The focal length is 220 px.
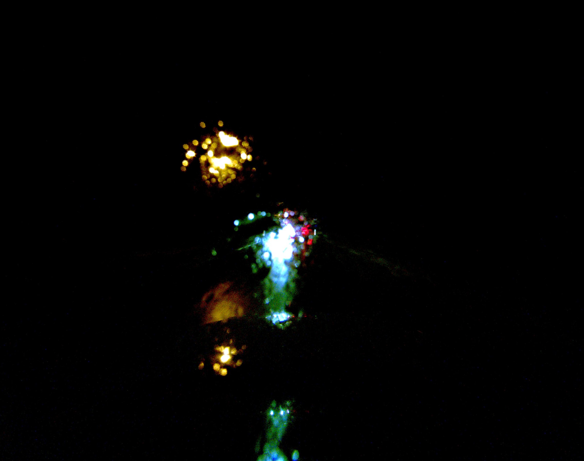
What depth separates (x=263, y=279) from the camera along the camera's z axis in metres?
6.82

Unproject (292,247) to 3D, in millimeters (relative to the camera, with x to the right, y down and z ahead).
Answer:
(-383, 2038, 25346)

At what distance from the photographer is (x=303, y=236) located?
25417mm

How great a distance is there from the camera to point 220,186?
5258 centimetres

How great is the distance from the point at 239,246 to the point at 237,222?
36573mm

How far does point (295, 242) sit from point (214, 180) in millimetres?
12335

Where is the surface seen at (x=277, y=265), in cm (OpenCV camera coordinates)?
(-79, 150, 903)

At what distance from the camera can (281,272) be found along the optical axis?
7.64 m

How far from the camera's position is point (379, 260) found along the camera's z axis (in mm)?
9394

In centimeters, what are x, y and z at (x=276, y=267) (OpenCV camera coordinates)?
(-79, 152, 878)

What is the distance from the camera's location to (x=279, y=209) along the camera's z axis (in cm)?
7168

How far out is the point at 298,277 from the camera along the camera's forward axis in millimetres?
6952

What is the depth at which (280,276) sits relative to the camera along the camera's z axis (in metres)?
6.99

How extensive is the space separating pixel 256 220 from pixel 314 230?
10899 millimetres

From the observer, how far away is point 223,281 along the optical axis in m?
6.61
